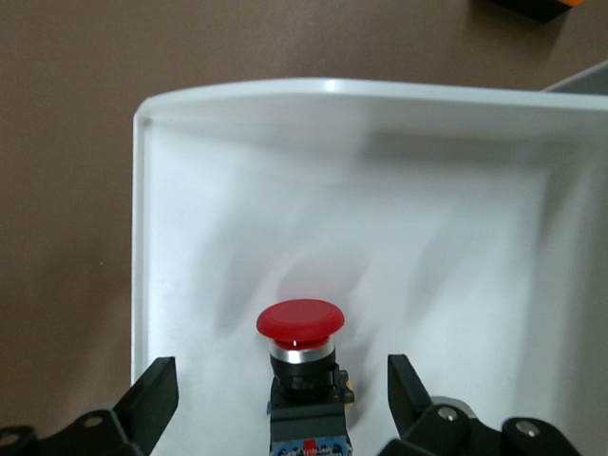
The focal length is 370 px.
Measured from the camera, is the button located at <301, 325> farther than the point at <568, 102>?
Answer:
Yes.
Which of the point at <393, 309> and the point at <9, 246> is at the front, depth-wise?
Answer:
The point at <393, 309> is closest.
Find the difference in distance from the camera, the point at <19, 314> versus the point at <421, 312>. Measure in millimetres.
Answer:
Roughly 132mm.
How far is the point at <217, 314> from me, looking through this camera in millimetres?
Answer:
Depth: 189mm.
Please report the distance between the lens and the point at <233, 349>. Measure in millimetres.
Answer:
The depth is 196mm.
Now find how far the button located at <301, 325> is from the point at <233, 349>. Measure in millimetres.
Answer:
Looks like 53mm.
